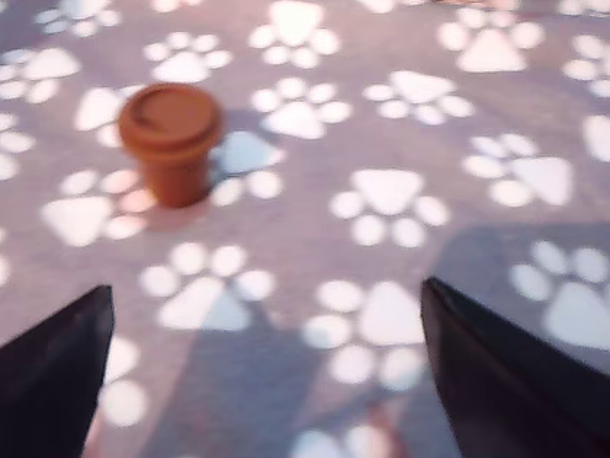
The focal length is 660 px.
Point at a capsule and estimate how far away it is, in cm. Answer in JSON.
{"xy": [169, 143], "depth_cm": 17.2}
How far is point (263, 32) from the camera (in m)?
0.253
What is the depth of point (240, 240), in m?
0.187
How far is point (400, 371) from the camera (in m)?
0.158
